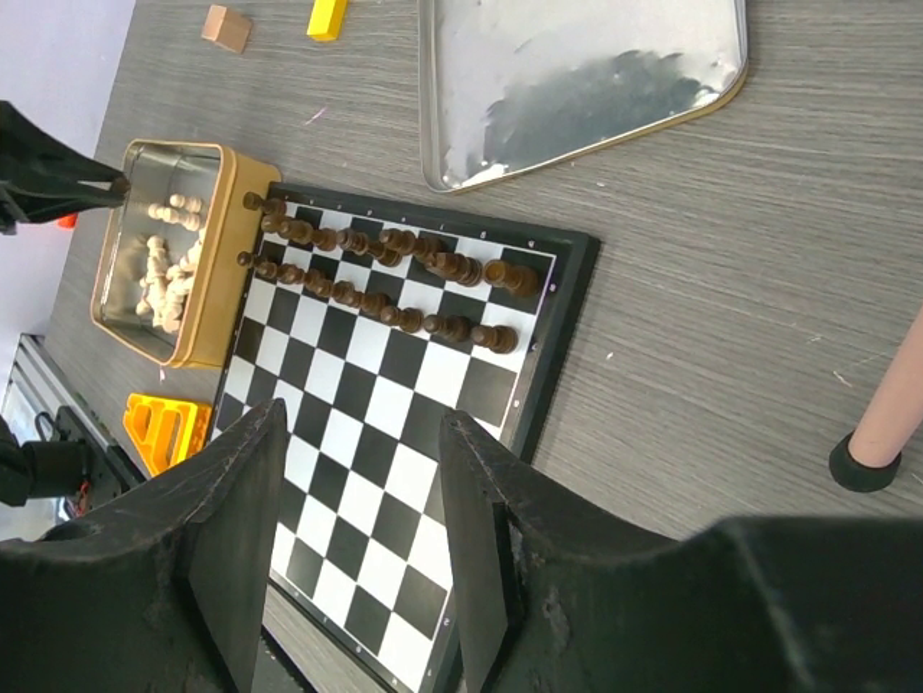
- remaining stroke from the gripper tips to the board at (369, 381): 0.158m.
